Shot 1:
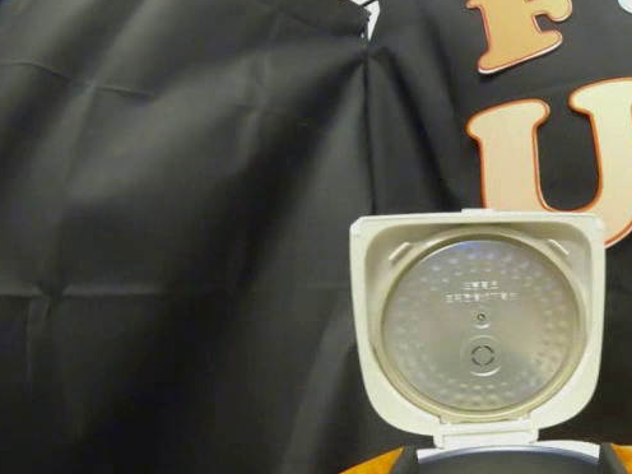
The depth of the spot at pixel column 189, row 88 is 29.9 in.
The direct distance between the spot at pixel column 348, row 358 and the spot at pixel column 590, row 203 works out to 22.6 in.
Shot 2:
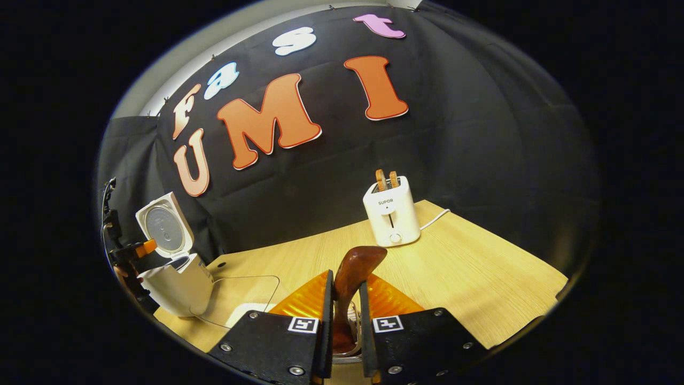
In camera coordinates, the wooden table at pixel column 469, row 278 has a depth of 9.3 in.
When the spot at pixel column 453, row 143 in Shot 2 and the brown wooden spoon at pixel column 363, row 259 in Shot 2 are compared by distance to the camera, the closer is the brown wooden spoon at pixel column 363, row 259 in Shot 2.
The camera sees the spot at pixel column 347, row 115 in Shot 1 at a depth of 40.2 in.
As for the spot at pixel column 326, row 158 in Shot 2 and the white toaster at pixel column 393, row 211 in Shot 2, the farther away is the spot at pixel column 326, row 158 in Shot 2.
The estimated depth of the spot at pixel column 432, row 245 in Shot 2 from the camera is 16.0 in.
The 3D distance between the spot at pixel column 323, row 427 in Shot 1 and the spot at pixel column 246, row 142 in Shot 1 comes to 25.6 in.
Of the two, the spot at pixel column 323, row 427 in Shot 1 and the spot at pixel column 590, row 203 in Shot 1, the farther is the spot at pixel column 323, row 427 in Shot 1.
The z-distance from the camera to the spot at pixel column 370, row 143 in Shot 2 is 23.4 in.
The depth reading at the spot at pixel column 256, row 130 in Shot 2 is 21.7 in.
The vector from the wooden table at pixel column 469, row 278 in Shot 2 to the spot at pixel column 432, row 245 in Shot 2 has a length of 6.9 in.
